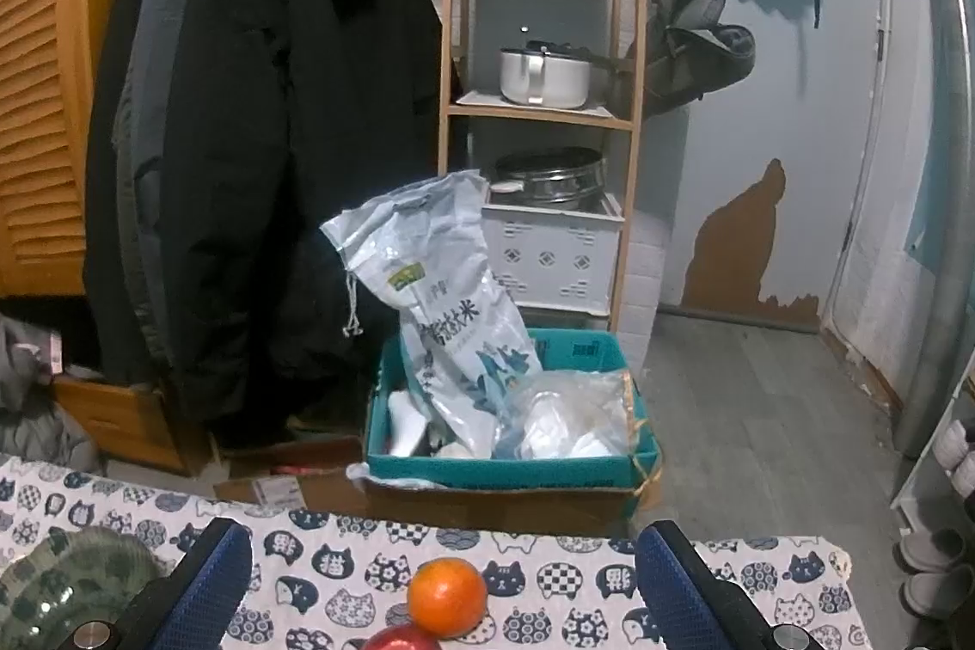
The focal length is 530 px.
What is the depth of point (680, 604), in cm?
8.9
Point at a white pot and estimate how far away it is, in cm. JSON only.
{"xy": [536, 76], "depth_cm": 69.1}
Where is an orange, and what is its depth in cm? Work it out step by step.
Pixel: (446, 596)
Opposite edges: (407, 597), (487, 597)
Size in the image = 487 - 407 = 80 px
Real size ~ 6.2 cm
Distance from the camera = focal length * real size / size in the image = 530 * 6.2 / 80 = 41.1 cm
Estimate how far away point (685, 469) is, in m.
1.110
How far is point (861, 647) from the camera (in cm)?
32.7
